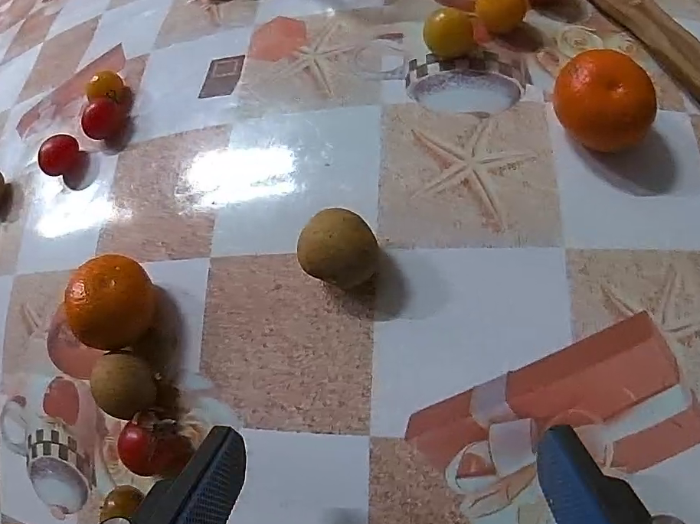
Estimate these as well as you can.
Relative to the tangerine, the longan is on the left in the image.
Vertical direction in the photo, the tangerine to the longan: down.
